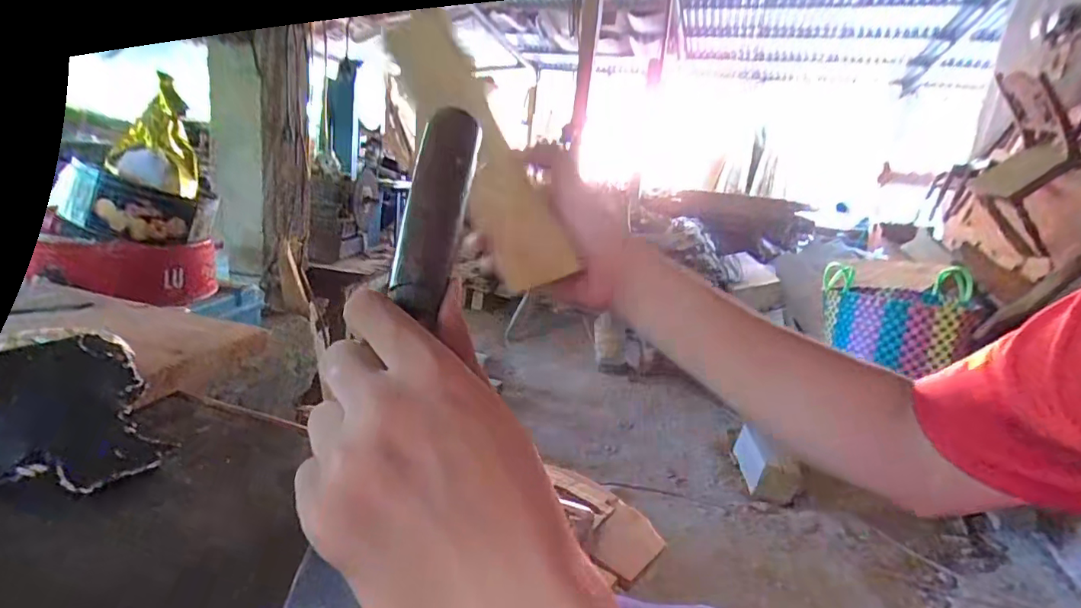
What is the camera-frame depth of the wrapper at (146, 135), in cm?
75.9
